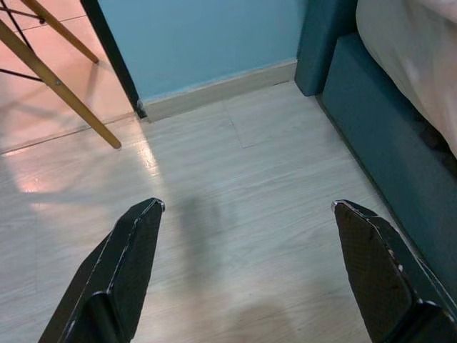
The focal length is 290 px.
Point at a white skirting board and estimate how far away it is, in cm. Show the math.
Position in the image: (180, 103)
Edges: (146, 112), (296, 68)
Size in the image = √((296 - 146)² + (112 - 68)²) = 156 px
Physical size ≈ 42.0 cm
Depth = focal length · physical size / size in the image = 290 · 42.0 / 156 = 78.1 cm
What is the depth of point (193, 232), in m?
0.639
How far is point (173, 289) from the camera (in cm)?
58.0
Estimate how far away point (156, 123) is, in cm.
79.7
